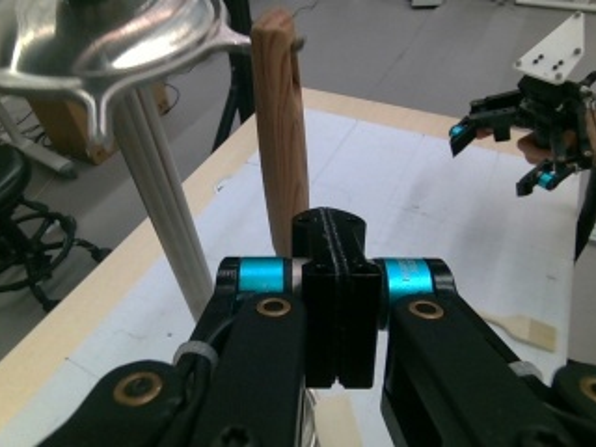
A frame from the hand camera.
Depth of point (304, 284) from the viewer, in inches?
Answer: It's 3.4 inches away.
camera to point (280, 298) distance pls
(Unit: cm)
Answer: Close to 7.4 centimetres.
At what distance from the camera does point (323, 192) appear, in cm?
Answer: Depth: 63.8 centimetres.
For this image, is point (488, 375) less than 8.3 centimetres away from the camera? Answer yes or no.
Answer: yes
